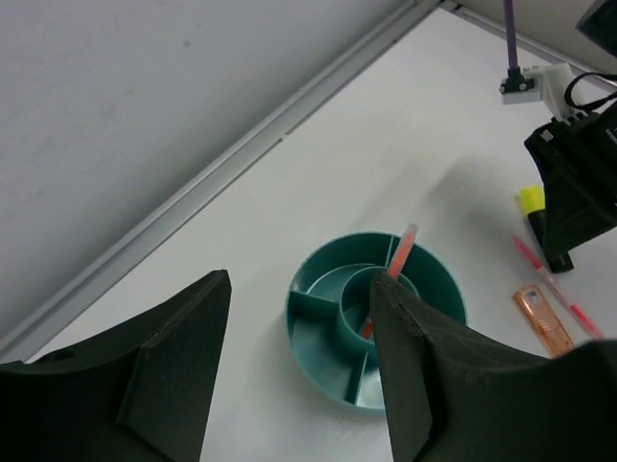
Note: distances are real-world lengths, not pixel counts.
pixel [217, 422] / pixel [366, 33] distance - 606 millimetres
pixel [217, 422] camera depth - 384 millimetres
pixel [19, 80] depth value - 325 millimetres
pixel [337, 163] depth value - 519 millimetres
